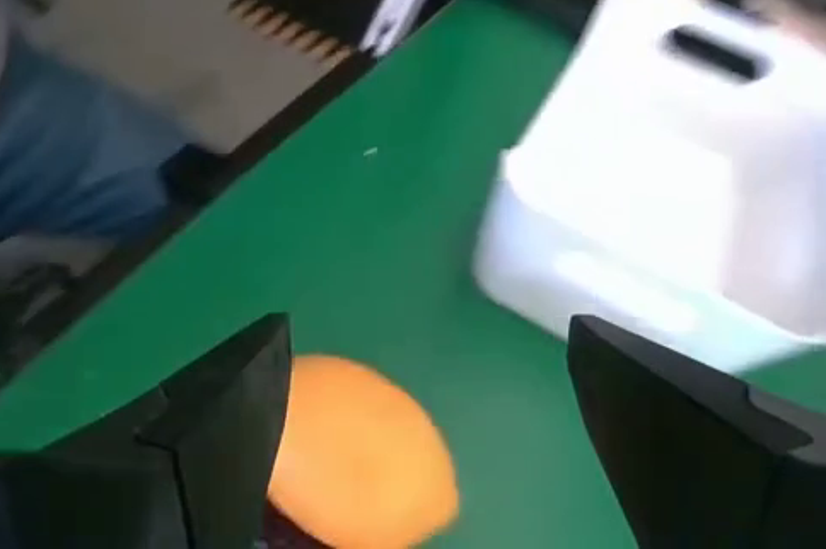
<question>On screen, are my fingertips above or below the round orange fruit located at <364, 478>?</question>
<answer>The fingertips appear above the round orange fruit located at <364, 478> in the picture.</answer>
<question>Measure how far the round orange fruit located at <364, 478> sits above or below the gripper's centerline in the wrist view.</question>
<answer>Aligning the fingers with the round orange fruit located at <364, 478>, as seen in the wrist camera, takes a vertical move of 3 in down.</answer>
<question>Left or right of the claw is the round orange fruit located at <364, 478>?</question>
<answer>Relative to the gripper, the round orange fruit located at <364, 478> is on the left.</answer>
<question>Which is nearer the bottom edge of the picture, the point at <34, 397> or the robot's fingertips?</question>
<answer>The point at <34, 397> is closer to the bottom edge than the robot's fingertips.</answer>
